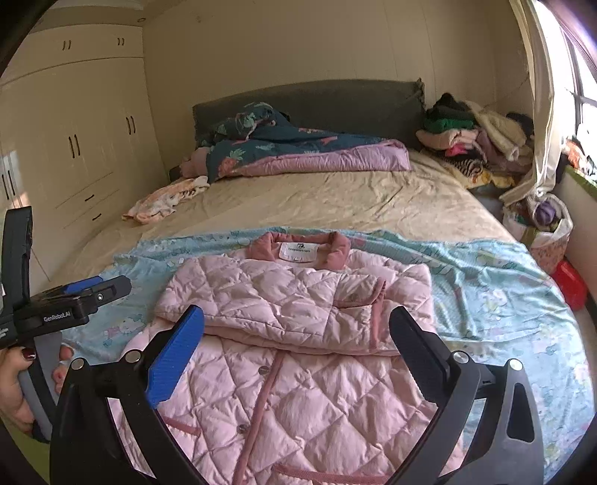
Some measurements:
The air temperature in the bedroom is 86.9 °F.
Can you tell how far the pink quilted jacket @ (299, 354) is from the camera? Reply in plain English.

Roughly 0.31 m.

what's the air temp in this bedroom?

The air temperature in the bedroom is 86.9 °F.

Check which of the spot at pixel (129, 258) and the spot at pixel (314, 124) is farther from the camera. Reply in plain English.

My answer is the spot at pixel (314, 124).

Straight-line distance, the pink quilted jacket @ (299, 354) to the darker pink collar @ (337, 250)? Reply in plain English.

roughly 0.25 m

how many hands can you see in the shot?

Just one

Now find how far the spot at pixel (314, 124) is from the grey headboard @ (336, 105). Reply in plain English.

Looks like 0.26 m.

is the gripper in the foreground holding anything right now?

No, its jaws are open and nothing is gripped between them.

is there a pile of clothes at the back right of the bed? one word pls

Yes

